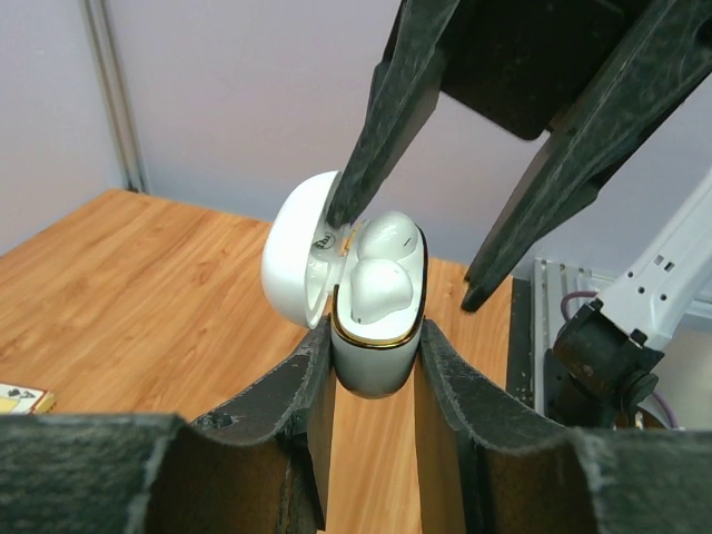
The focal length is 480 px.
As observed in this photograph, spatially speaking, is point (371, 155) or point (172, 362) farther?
point (172, 362)

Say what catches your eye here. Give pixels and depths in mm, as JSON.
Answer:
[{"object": "white charging case", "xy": [377, 362], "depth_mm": 111}]

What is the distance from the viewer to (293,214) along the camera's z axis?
0.116 m

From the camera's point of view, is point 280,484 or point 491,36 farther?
point 491,36

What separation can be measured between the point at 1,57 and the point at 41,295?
311mm

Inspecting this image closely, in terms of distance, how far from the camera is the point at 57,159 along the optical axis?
0.756 metres

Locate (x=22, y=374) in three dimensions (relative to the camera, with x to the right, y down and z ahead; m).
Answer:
(-0.359, 0.116, 0.533)

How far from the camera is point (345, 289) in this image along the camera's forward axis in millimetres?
114

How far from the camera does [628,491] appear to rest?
3.1 centimetres

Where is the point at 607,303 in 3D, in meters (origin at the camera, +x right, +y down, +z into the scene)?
(0.233, 0.033, 0.430)

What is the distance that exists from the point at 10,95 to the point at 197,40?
25.9 centimetres

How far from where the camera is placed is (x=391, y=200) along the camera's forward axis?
0.790m

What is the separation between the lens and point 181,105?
0.807 metres

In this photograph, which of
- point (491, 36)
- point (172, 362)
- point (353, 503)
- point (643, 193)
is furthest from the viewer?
point (643, 193)

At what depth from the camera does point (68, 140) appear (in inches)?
30.15

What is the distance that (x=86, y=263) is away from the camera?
27.27 inches

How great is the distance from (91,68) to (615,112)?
868mm
